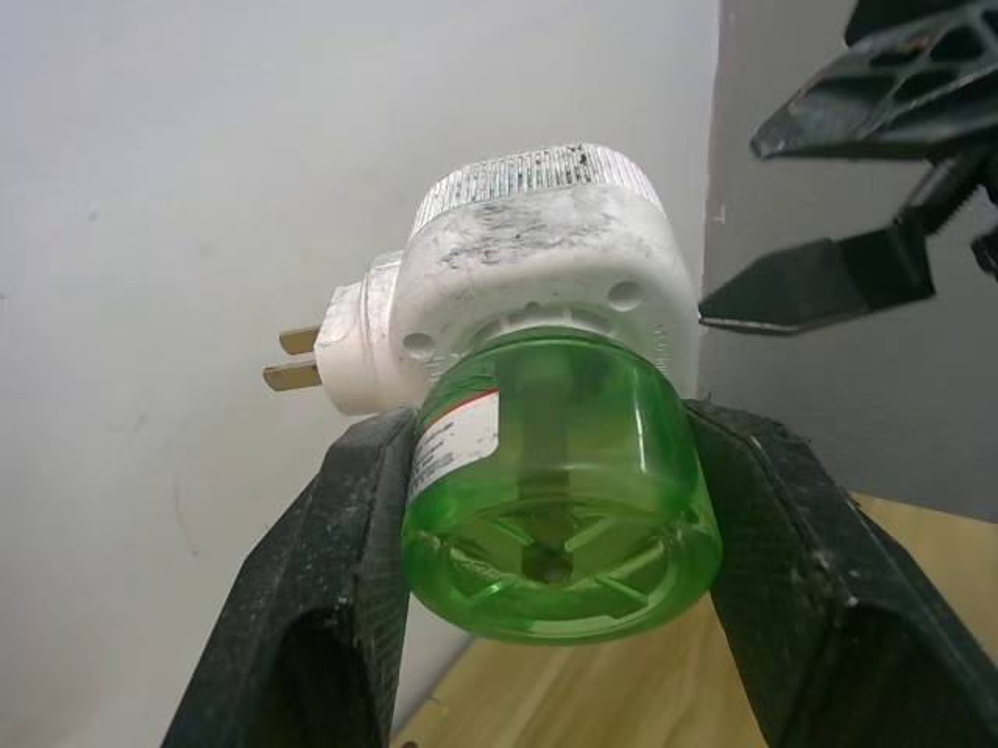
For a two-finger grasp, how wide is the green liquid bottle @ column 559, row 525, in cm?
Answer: 3.5 centimeters
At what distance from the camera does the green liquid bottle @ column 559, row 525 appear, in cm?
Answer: 7.3 centimeters
